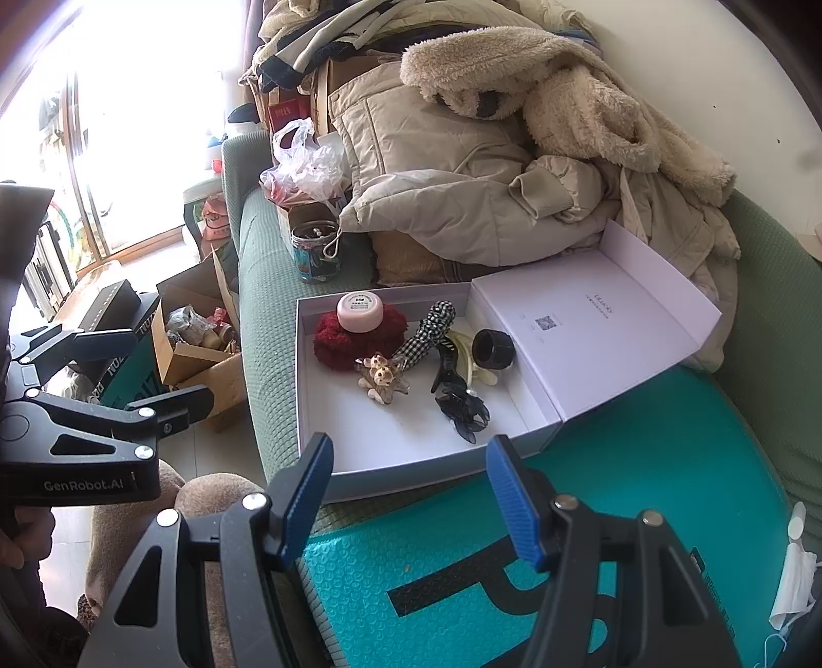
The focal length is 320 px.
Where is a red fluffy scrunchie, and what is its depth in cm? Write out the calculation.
Position in the image: (338, 346)
Edges: (314, 344), (404, 332)
Apparent size = sqrt((404 - 314)**2 + (344 - 332)**2) = 91 px
Real size ~ 10.1 cm
Depth = focal length * real size / apparent size = 320 * 10.1 / 91 = 35.5 cm
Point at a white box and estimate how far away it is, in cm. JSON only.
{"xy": [597, 321], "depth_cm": 31.5}
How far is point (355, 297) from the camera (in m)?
0.34
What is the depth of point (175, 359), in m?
0.53
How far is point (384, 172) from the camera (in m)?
0.40
